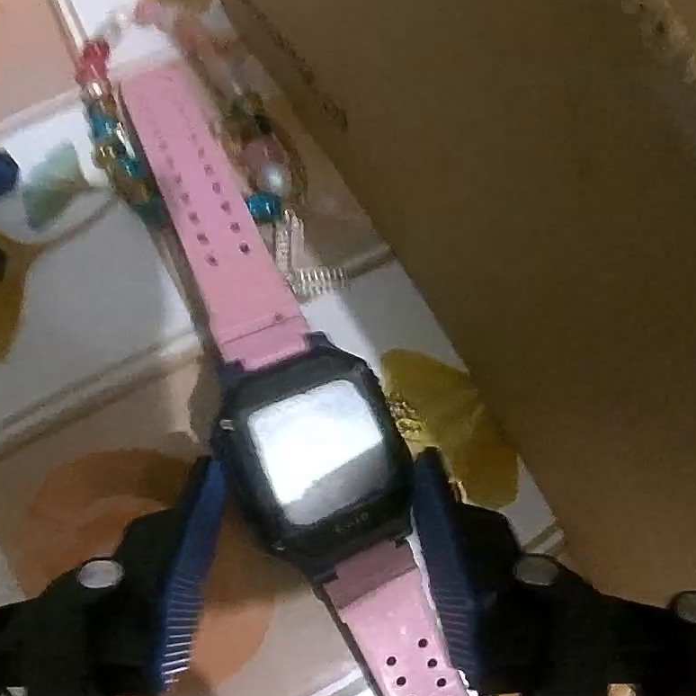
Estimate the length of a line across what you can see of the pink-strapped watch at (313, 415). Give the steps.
Physical size ≈ 4.4 cm
Opposite edges: (217, 458), (380, 387)
Size in the image = √((380 − 217)² + (458 − 387)²) = 178 px
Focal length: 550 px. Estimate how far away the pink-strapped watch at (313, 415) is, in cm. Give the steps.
Distance = focal length × physical size / size in the image = 550 × 4.4 / 178 = 13.6 cm
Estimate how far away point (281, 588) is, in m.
0.153
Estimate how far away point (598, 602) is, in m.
0.066
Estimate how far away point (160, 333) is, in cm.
17.2
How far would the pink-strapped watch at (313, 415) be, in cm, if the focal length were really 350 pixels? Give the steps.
Distance = focal length × physical size / size in the image = 350 × 4.4 / 178 = 8.7 cm
